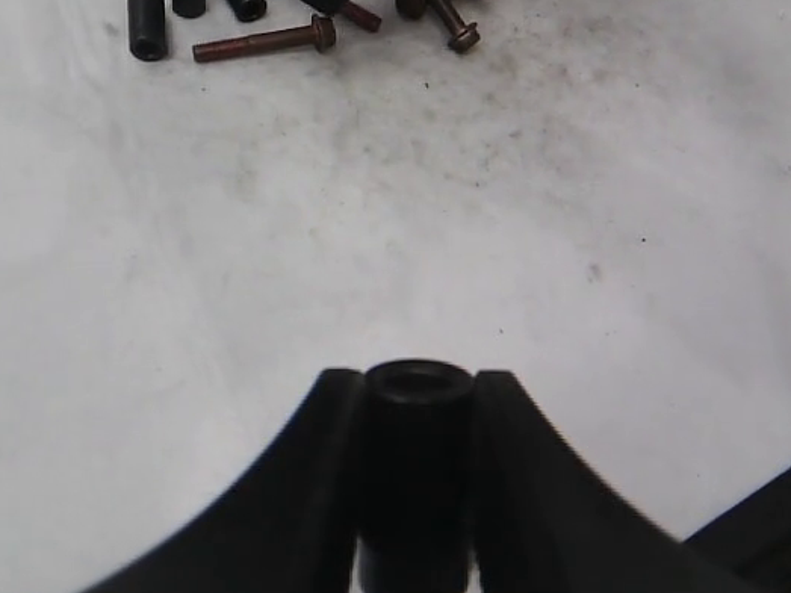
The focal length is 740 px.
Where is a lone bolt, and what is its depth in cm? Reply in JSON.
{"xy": [263, 40], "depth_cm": 38.2}
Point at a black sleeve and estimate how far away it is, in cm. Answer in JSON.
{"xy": [413, 495], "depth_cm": 10.7}
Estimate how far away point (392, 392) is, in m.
0.107
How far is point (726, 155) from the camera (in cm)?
43.2
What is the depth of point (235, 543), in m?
0.069
